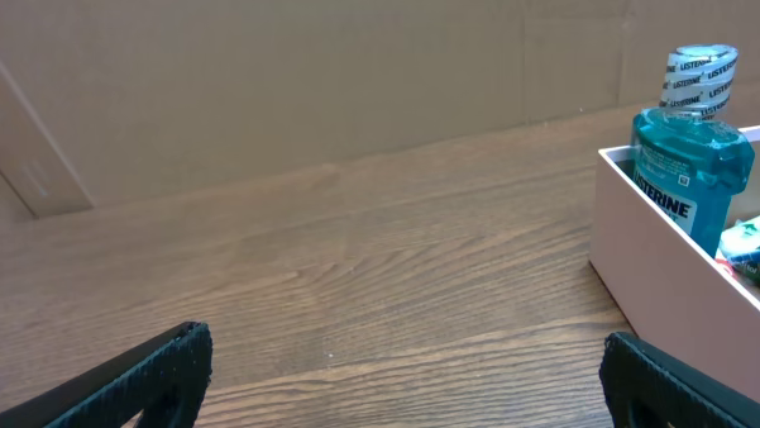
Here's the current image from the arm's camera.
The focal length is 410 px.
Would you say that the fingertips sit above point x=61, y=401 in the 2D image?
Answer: yes
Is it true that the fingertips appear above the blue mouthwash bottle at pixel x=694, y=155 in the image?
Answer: no
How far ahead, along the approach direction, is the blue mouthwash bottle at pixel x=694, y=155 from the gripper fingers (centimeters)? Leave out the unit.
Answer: 14.7
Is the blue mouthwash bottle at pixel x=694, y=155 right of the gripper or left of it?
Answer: right
